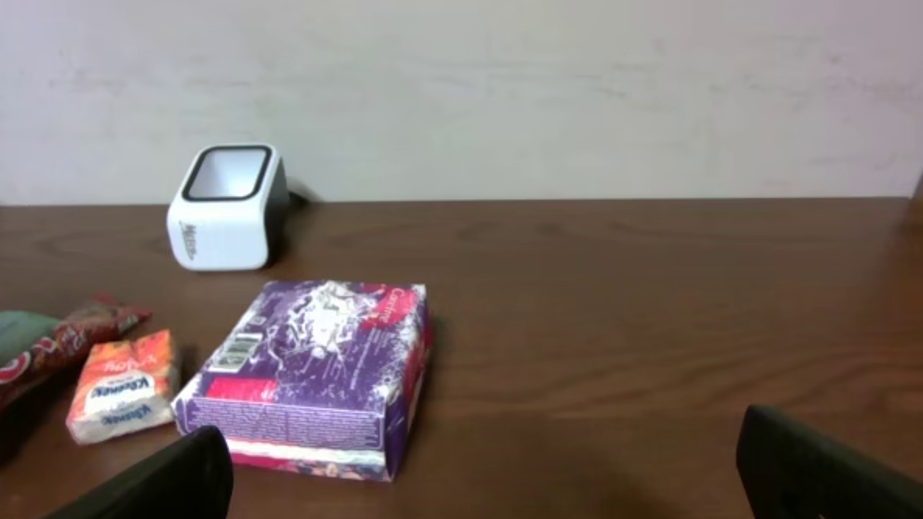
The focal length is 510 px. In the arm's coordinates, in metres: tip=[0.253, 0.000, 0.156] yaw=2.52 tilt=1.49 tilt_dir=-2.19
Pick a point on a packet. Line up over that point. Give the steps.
Packet: pixel (128, 381)
Spot straight below the gripper: below the picture
Gap right in the picture ≈ -0.209 m
Gap up in the picture ≈ 0.164 m
Picture right, in the arm's axes = (cos(yaw), sin(yaw)) = (cos(2.52), sin(2.52)) = (-0.813, 0.582)
Picture up, in the arm's axes = (-sin(yaw), cos(yaw)) = (-0.582, -0.813)
Move = gap right × picture right + gap up × picture up = -0.209 × (-0.813, 0.582) + 0.164 × (-0.582, -0.813) = (0.074, -0.255) m
New position = tip + move = (0.253, 0.000) + (0.074, -0.255) = (0.327, -0.255) m
Length of the move = √(0.074² + (-0.255)²) = 0.266 m
Lined up before moving (within 0.02 m)? 0.266 ≥ 0.02, so no
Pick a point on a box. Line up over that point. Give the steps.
Box: pixel (305, 388)
Spot straight below the gripper: below the picture
Gap right in the picture ≈ -0.087 m
Gap up in the picture ≈ 0.132 m
Picture right, in the arm's axes = (cos(yaw), sin(yaw)) = (cos(2.52), sin(2.52)) = (-0.813, 0.582)
Picture up, in the arm's axes = (-sin(yaw), cos(yaw)) = (-0.582, -0.813)
Move = gap right × picture right + gap up × picture up = -0.087 × (-0.813, 0.582) + 0.132 × (-0.582, -0.813) = (-0.006, -0.158) m
New position = tip + move = (0.253, 0.000) + (-0.006, -0.158) = (0.247, -0.158) m
Length of the move = √((-0.006)² + (-0.158)²) = 0.158 m
Lined up before moving (within 0.02 m)? 0.158 ≥ 0.02, so no
